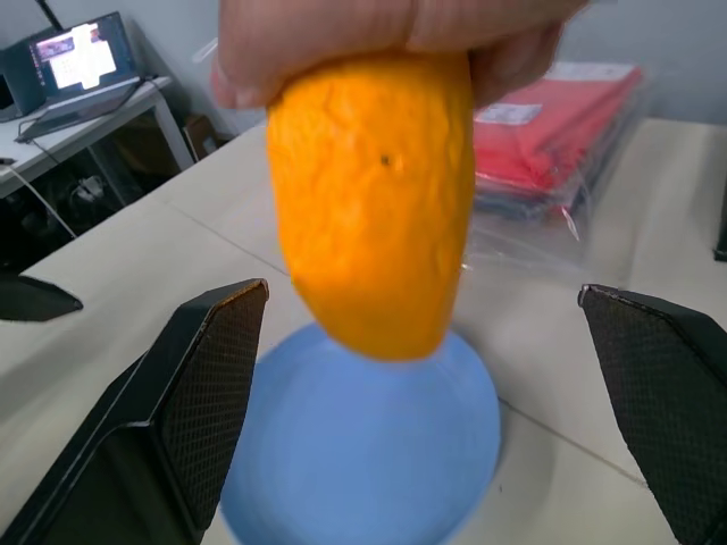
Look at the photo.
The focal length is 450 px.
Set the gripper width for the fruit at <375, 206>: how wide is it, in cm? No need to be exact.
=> Approximately 5 cm.
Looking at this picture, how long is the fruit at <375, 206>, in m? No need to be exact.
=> Approximately 0.07 m.
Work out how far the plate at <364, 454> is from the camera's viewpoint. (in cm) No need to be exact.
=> Approximately 30 cm.
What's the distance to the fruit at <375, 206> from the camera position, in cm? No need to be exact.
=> Approximately 9 cm.
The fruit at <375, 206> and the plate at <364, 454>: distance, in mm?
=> Approximately 248 mm.
